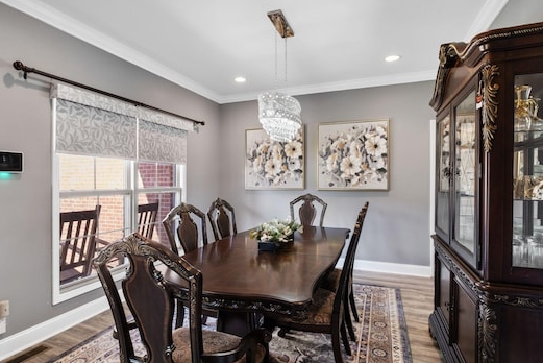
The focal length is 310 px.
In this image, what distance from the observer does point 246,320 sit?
73.6 inches

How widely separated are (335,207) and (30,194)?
367cm

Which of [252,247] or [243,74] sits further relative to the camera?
[243,74]

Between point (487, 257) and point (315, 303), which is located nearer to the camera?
point (487, 257)

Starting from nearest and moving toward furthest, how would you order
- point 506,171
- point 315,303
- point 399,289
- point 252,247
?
point 506,171 < point 315,303 < point 252,247 < point 399,289

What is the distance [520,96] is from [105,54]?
335 centimetres

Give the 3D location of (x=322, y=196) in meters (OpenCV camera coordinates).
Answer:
(0.75, 0.23, 4.71)

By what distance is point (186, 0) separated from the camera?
240 centimetres

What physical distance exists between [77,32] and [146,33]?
599mm

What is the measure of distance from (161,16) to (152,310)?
247cm

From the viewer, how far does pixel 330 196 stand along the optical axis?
467 centimetres

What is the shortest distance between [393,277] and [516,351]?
2.87m

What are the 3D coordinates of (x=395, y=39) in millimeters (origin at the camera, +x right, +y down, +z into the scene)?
(1242, -1437, 3194)

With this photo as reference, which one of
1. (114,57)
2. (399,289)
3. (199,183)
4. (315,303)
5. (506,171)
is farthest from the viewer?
(199,183)

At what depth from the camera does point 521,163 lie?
1484mm

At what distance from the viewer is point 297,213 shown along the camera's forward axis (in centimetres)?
493

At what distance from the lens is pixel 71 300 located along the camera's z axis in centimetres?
277

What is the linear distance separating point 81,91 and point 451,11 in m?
3.29

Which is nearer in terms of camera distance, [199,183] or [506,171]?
[506,171]

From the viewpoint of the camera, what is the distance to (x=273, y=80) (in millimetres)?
4426

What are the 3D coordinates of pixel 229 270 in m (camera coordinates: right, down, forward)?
(-0.27, 0.56, 1.94)

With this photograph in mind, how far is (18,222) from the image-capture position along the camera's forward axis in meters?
2.31

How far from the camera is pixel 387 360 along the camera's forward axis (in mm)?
2327
